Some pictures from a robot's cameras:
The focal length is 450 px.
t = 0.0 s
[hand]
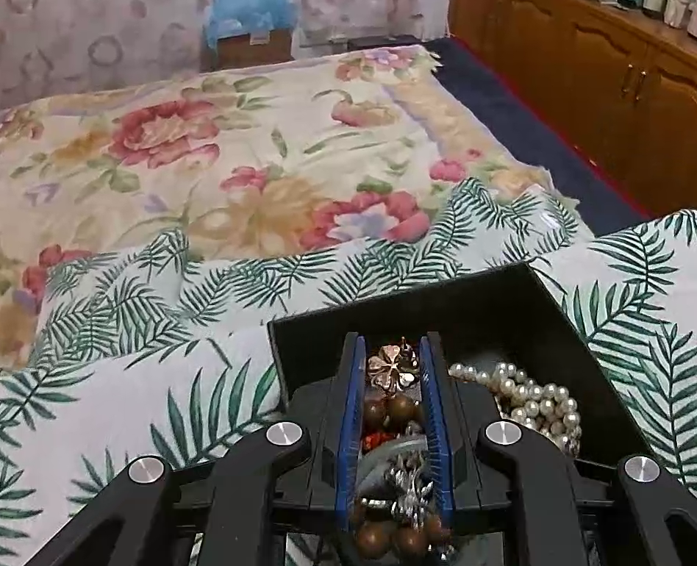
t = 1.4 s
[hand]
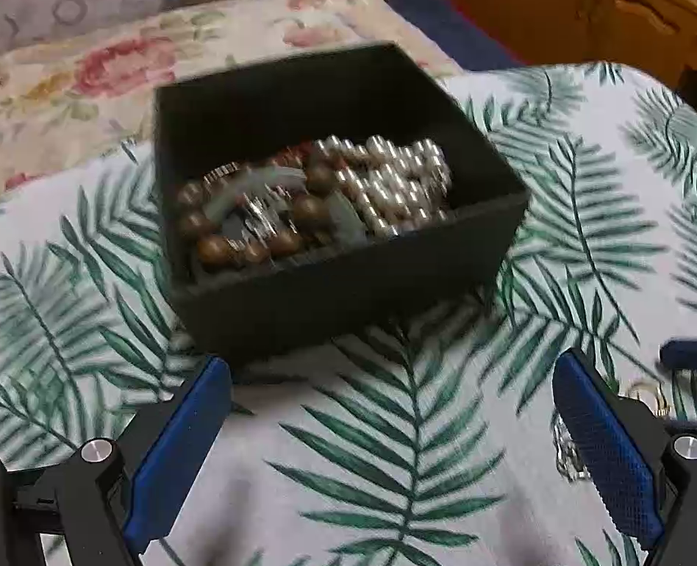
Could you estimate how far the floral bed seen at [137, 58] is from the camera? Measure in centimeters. 90.1 cm.
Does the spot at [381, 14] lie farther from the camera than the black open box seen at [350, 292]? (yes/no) Yes.
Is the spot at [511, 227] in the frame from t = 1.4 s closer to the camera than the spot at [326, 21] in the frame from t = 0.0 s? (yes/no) Yes.
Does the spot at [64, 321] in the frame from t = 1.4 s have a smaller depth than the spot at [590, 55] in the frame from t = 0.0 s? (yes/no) Yes.
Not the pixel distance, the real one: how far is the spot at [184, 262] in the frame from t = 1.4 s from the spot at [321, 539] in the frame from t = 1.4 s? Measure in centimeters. 10.7 cm.
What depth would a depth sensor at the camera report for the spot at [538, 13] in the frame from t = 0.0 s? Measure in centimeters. 138.4 cm.
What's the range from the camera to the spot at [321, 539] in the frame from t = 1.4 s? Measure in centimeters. 13.6 cm.
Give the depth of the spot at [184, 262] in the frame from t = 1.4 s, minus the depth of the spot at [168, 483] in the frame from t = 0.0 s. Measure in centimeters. 8.3 cm.
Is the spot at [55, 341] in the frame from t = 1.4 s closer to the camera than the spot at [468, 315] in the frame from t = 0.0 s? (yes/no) Yes.
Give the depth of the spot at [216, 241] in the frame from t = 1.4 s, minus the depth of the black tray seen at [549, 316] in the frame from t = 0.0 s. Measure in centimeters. -3.7 cm.
